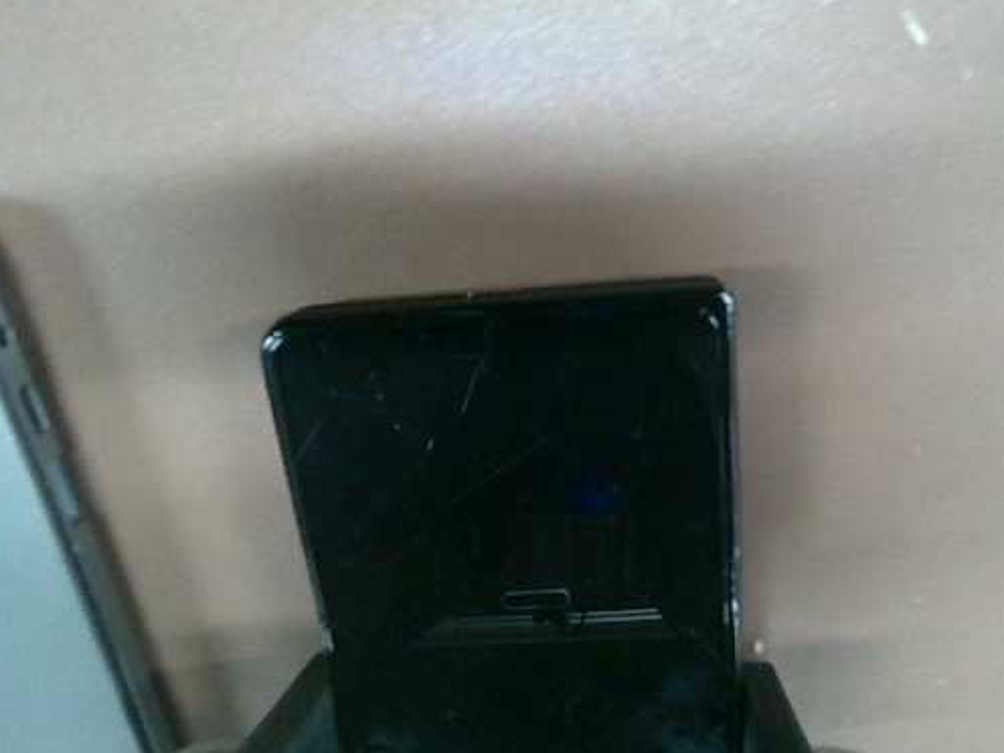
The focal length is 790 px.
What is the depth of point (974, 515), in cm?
13.9
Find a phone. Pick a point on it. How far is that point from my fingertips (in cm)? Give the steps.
Where the fingertips would meet: pixel (550, 689), depth ≈ 16.4 cm
Phone: pixel (509, 460), depth ≈ 12.0 cm
Forward = object depth - fingertip depth = 12.0 - 16.4 = -4.4 cm
Right of the fingertips ≈ -0.3 cm
Down from the fingertips ≈ -5.1 cm
Distance = √(forward² + right² + down²) = √((-4.4)² + (-0.3)² + (-5.1)²) = 6.7 cm
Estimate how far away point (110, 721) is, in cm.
14.1
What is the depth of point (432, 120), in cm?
11.7
